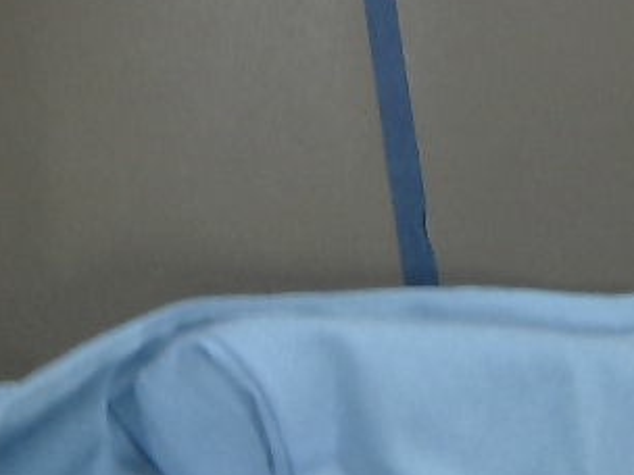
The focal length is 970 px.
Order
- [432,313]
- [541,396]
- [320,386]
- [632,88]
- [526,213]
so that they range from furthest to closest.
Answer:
[632,88], [526,213], [432,313], [541,396], [320,386]

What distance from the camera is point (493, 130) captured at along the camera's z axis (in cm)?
28.4

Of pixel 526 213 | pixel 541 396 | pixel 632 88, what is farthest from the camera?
pixel 632 88

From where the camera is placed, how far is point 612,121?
0.977 ft

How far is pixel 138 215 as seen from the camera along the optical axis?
9.54 inches

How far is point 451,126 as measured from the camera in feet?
0.92

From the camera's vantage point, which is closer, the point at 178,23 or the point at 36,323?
the point at 36,323

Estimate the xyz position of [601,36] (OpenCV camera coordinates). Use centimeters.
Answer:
(8.7, -6.2, 30.5)

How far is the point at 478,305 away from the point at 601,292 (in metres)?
0.04

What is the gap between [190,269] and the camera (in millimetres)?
244

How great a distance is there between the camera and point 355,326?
224 mm

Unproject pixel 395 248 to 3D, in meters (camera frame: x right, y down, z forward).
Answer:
(0.021, 0.003, 0.264)

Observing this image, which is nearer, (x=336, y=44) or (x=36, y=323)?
(x=36, y=323)

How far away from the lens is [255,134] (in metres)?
0.26

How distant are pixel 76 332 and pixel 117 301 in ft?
0.04

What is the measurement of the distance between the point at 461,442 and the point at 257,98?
10.2 centimetres

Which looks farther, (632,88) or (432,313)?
(632,88)

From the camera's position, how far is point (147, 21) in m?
0.26

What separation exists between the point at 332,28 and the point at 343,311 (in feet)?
0.27

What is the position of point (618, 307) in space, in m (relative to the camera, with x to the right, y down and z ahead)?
(0.081, 0.018, 0.274)

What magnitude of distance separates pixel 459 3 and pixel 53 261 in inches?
5.65

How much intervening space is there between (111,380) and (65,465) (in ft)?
0.07

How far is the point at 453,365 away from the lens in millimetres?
228
